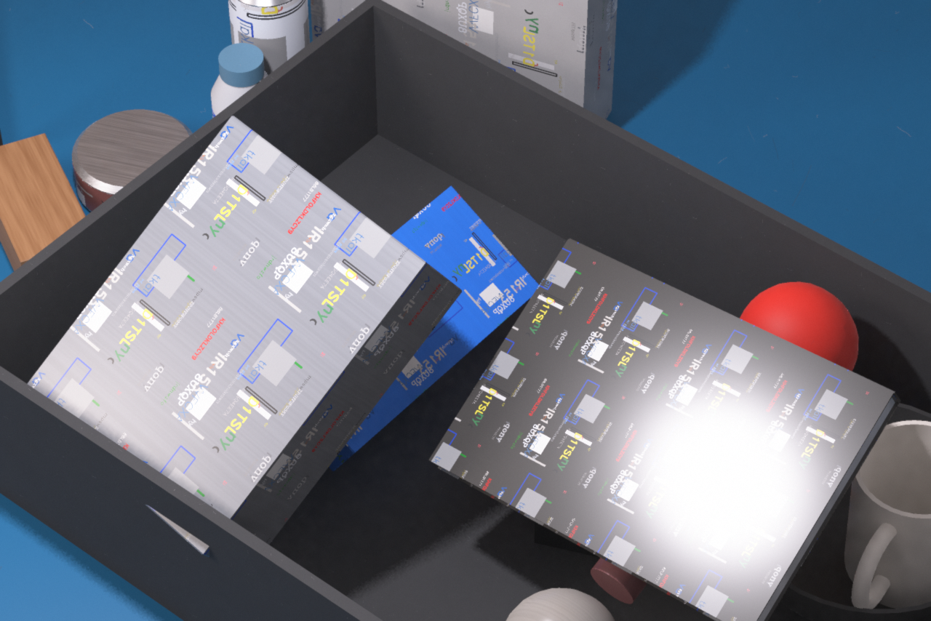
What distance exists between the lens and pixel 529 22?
176.9 centimetres

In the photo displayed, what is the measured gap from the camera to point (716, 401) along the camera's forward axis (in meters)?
1.49

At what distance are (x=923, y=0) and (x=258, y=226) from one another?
652 mm

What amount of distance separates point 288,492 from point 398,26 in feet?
1.27

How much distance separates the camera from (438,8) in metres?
1.79

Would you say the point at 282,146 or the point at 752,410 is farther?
the point at 282,146

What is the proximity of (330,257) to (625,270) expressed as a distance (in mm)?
174

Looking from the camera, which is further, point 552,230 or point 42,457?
point 552,230

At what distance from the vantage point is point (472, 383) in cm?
169.5

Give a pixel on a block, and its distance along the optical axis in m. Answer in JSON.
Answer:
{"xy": [33, 198], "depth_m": 1.764}

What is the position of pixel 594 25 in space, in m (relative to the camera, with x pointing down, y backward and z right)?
(-0.190, -1.767, 0.086)

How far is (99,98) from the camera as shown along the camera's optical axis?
6.189 ft

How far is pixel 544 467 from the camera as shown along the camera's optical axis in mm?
1517

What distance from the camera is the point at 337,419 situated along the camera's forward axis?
151.6 cm

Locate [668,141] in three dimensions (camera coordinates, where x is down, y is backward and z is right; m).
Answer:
(-0.118, -1.855, 0.142)

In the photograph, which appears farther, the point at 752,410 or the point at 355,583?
the point at 355,583

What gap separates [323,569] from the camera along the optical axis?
1.59 metres

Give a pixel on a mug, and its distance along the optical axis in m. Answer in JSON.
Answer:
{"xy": [889, 533], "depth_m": 1.484}

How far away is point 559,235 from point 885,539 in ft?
1.29
